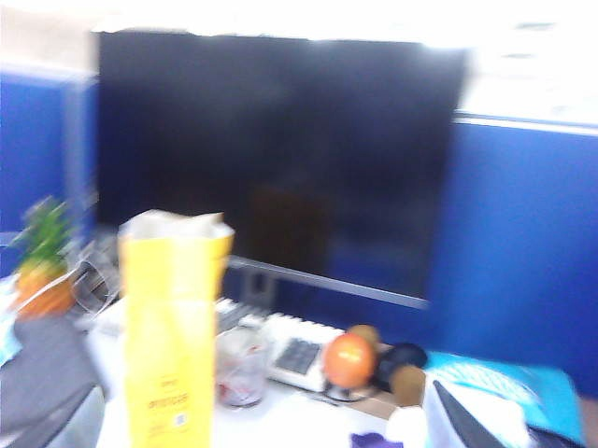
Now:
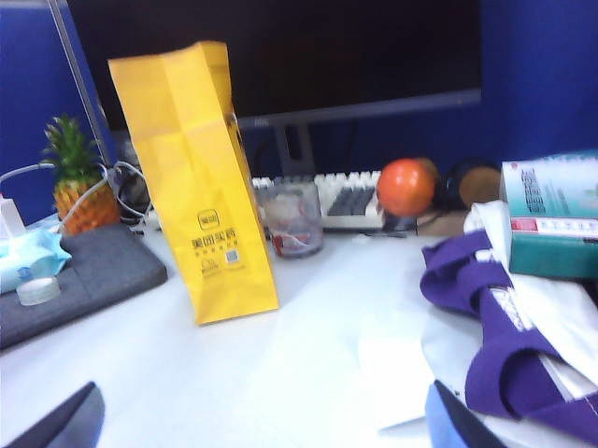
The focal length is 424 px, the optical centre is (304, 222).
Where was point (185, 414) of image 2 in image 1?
out of view
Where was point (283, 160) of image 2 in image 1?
[245, 290]
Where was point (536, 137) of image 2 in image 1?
[464, 337]
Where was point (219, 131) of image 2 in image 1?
[202, 309]
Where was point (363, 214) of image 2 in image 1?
[304, 373]
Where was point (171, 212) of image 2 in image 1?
[137, 369]
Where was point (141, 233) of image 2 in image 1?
[88, 328]
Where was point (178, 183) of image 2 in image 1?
[152, 345]
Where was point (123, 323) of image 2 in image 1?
out of view
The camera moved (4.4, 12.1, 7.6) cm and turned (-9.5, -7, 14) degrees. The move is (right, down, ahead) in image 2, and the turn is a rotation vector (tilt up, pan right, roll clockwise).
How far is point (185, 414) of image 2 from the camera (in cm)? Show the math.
Same point in image 1: out of view, so can't triangulate
Depth by eye ~ 35.8 cm
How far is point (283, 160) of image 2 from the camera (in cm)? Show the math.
Same point in image 1: (245, 290)
Lens distortion: small
Without the rotation = (245, 290) rotated by (9.5, 7, -14) degrees = (307, 225)
Shift in y = 225 - 160 = 65 px
Pixels from centre = 225 - 222 = 3 px
Depth = (focal length * move down - pixels from centre * move ahead) / shift = (424 * 12.1 - 3 * 7.6) / 65 = (5130.4 - 22.8) / 65 = 5107.6 / 65 = 78.6 cm
